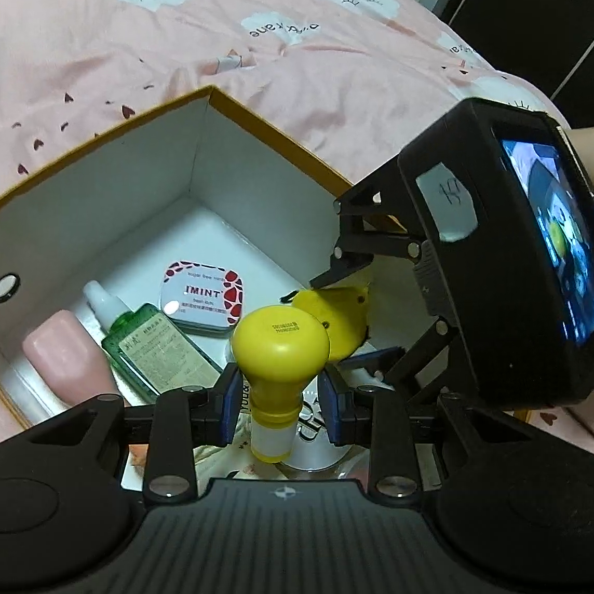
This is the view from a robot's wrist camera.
<question>which way does the yellow bulb-shaped bottle at x=280, y=344 need to move to get to the open cardboard box at x=70, y=177? left or right? Answer in JSON.</question>
<answer>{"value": "left"}</answer>
<question>If the robot picked up the open cardboard box at x=70, y=177, which way would it have to carry it in the image to reach the yellow bulb-shaped bottle at x=280, y=344, down or up? Answer in JSON.</question>
<answer>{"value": "down"}</answer>
<question>Which side of the image should the pink bottle at x=67, y=357 move toward to become horizontally centred? Answer in JSON.</question>
<answer>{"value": "right"}</answer>
<question>Looking at the IMINT tin at x=202, y=299, would the yellow bulb-shaped bottle at x=280, y=344 have to come closer to the camera or go farther from it to end up there? Answer in JSON.</question>
<answer>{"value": "farther"}</answer>
<question>The yellow bulb-shaped bottle at x=280, y=344 stays put; if you carried the green bottle at x=156, y=350 there, would you move it right or left across the image? Answer in JSON.</question>
<answer>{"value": "right"}</answer>
<question>Camera stays still; the IMINT tin at x=202, y=299 moves. Right or left to be horizontally centred? Answer in JSON.</question>
<answer>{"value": "right"}</answer>
<question>Which vertical direction in the frame gets the open cardboard box at x=70, y=177 over to the pink bottle at x=67, y=357? Answer in JSON.</question>
<answer>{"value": "down"}</answer>
<question>quick depth q: does the green bottle at x=156, y=350 need to go farther from the cam or closer to the cam to get to the yellow bulb-shaped bottle at x=280, y=344? Answer in JSON.</question>
<answer>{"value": "closer"}</answer>
